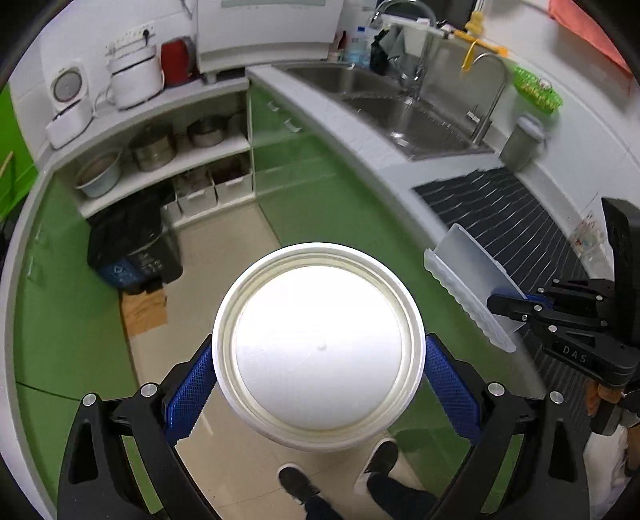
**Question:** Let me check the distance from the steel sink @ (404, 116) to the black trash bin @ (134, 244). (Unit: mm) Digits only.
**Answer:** 1097

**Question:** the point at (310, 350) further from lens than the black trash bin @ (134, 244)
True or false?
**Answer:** False

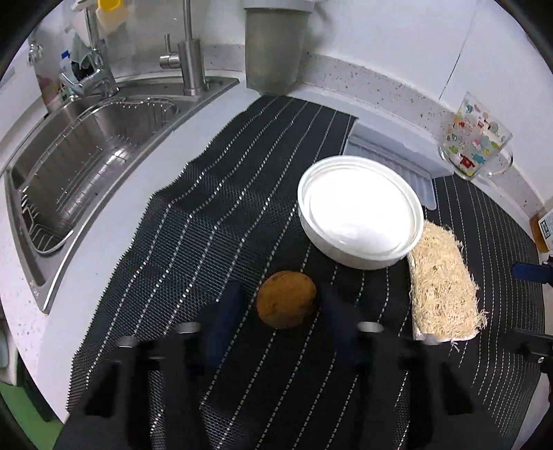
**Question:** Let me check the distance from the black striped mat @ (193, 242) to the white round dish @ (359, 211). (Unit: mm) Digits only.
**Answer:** 116

